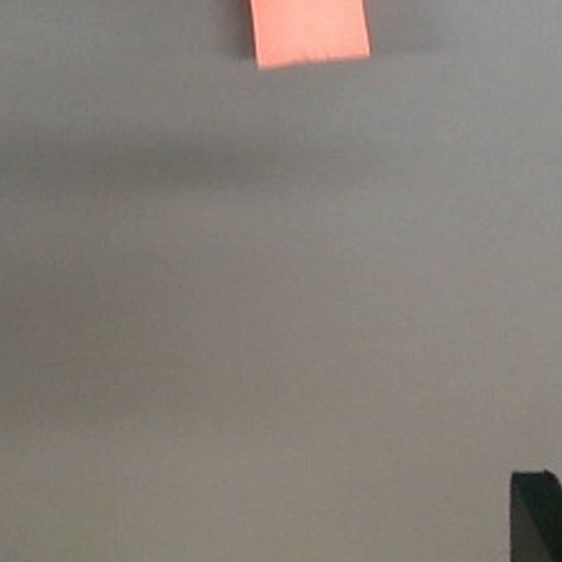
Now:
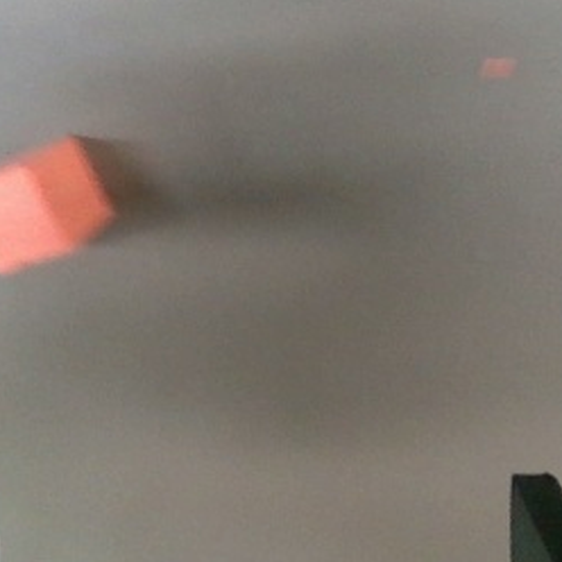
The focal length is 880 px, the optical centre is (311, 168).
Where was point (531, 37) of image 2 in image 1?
out of view
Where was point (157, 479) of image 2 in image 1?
out of view
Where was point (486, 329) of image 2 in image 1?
out of view
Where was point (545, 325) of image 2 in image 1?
out of view
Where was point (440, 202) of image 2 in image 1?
out of view
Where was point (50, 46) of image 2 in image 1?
out of view
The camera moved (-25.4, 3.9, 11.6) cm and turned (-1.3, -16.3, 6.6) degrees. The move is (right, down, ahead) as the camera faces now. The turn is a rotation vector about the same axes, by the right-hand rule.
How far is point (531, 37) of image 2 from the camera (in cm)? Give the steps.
In image 1: out of view, so can't triangulate
Estimated depth ≈ 49.4 cm
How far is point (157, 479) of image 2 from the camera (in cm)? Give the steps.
In image 1: out of view, so can't triangulate
Estimated depth ≈ 67.7 cm
